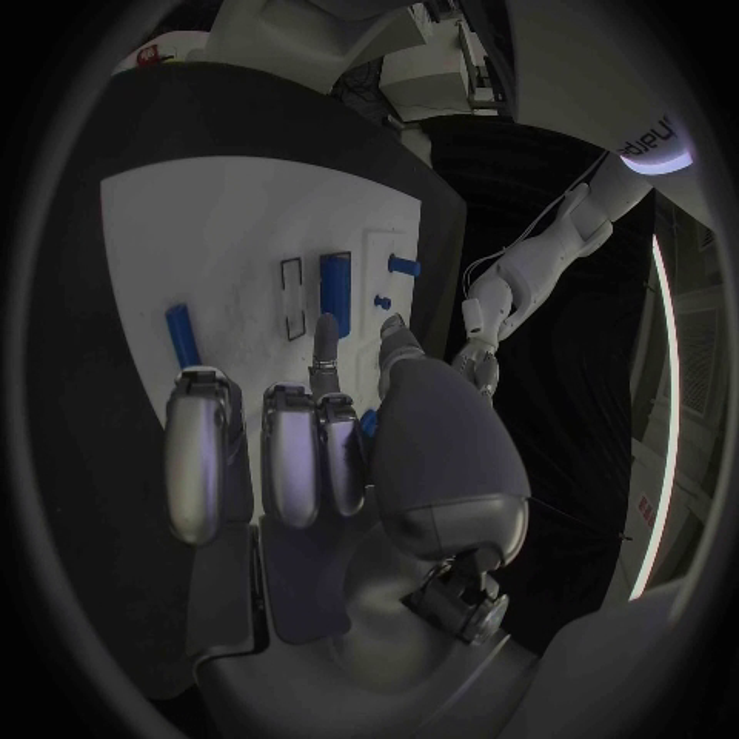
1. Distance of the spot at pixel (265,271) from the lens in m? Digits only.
0.146
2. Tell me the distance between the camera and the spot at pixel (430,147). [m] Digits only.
1.021
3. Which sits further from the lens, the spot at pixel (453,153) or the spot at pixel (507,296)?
spot at pixel (453,153)
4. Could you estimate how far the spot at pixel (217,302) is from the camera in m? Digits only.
0.122
